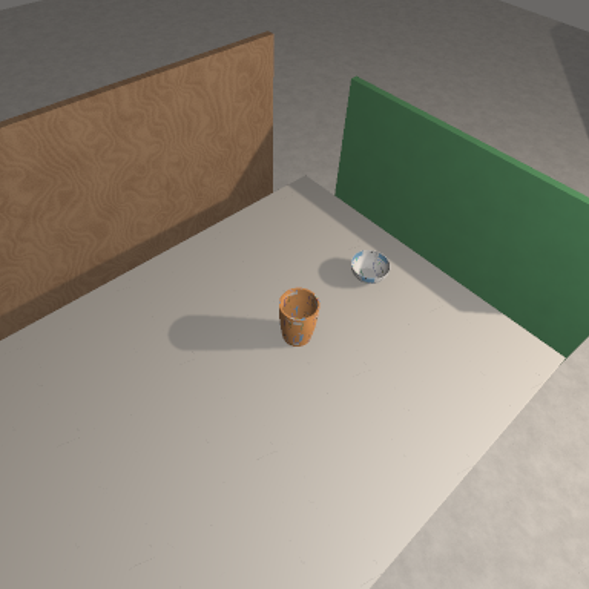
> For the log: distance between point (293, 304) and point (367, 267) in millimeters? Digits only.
231
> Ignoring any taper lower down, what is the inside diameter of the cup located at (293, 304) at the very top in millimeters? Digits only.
67
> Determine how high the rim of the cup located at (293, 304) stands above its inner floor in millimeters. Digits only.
93
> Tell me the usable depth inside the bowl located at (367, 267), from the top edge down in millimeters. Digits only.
35
